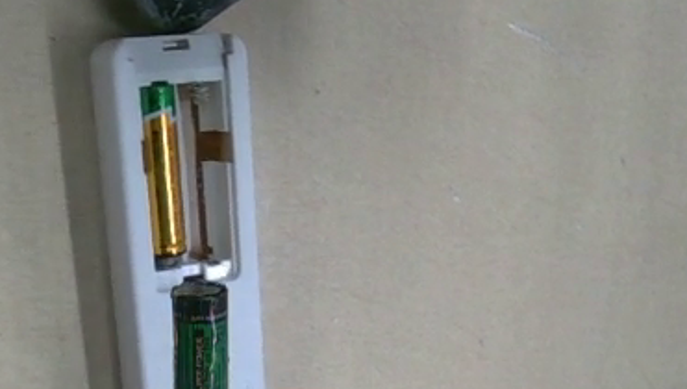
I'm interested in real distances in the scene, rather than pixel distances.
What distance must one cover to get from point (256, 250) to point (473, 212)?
0.299 feet

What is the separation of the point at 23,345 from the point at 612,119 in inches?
8.49

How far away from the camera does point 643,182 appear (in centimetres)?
31.8

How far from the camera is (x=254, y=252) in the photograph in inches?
8.34

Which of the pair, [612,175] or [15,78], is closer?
[15,78]

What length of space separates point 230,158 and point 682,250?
210 mm

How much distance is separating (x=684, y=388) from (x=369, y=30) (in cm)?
21.2

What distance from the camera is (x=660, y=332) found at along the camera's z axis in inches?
13.24

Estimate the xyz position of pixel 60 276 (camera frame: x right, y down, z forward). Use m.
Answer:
(-0.074, 0.021, 0.202)

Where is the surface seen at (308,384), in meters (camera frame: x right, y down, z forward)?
(-0.011, 0.059, 0.248)

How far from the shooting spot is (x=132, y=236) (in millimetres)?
190

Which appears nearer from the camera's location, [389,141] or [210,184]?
[210,184]

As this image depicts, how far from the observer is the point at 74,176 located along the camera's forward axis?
20.2 cm

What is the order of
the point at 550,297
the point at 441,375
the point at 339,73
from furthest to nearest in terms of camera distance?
the point at 550,297
the point at 441,375
the point at 339,73

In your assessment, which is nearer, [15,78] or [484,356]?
[15,78]

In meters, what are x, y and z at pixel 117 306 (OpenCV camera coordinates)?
(-0.060, 0.029, 0.206)

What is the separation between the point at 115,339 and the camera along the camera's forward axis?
21.3 cm

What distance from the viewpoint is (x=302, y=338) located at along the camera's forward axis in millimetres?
245

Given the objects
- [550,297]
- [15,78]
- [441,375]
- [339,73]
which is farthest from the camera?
[550,297]

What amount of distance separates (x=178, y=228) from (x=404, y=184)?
0.285ft

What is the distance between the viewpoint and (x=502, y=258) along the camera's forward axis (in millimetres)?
286

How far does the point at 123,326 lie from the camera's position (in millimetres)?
205

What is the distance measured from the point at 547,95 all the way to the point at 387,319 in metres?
0.093
